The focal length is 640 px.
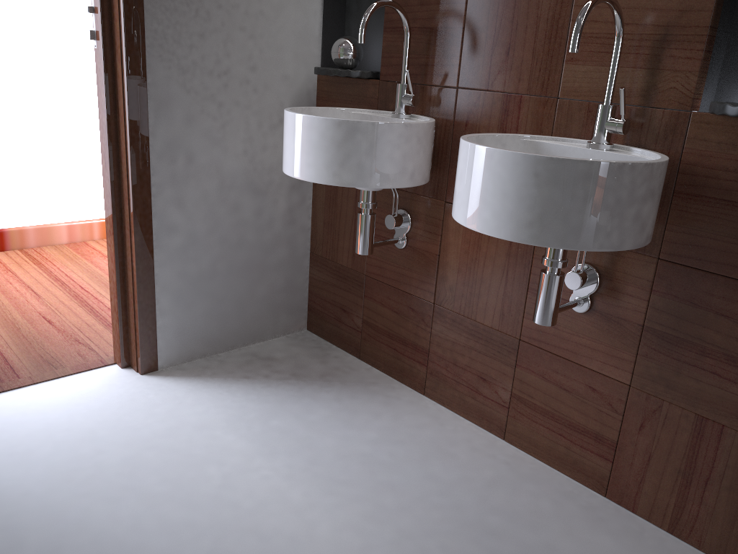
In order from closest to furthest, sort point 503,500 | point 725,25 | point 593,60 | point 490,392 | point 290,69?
point 725,25 → point 593,60 → point 503,500 → point 490,392 → point 290,69

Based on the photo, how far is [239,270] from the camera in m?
2.20

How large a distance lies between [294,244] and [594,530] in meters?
1.36

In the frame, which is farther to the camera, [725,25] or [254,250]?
[254,250]

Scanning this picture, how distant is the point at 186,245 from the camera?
2039 mm

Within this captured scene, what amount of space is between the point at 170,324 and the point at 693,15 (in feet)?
5.47

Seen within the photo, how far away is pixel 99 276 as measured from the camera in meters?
2.89

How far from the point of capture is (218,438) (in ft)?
5.75

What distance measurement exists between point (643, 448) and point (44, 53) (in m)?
3.03

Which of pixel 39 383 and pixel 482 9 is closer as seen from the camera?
pixel 482 9

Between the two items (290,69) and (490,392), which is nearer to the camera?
(490,392)

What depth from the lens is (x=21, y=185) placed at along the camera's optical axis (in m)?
3.12

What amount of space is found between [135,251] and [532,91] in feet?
4.01

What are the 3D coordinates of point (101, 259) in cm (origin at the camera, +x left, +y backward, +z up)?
(131, -312, 9)

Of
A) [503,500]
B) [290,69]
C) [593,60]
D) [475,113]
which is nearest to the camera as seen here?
[593,60]

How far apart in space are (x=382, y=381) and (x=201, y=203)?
2.71 feet

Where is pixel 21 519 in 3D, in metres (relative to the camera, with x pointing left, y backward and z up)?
(0.77, -1.41, -0.53)

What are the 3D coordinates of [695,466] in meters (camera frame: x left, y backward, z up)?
(-0.73, -1.43, -0.42)

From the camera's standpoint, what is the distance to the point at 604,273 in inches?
59.9

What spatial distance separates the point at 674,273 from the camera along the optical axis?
1.40 m

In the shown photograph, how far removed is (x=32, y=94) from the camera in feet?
9.96

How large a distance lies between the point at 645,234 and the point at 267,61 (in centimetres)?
133

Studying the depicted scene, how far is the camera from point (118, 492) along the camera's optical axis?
1.51 m
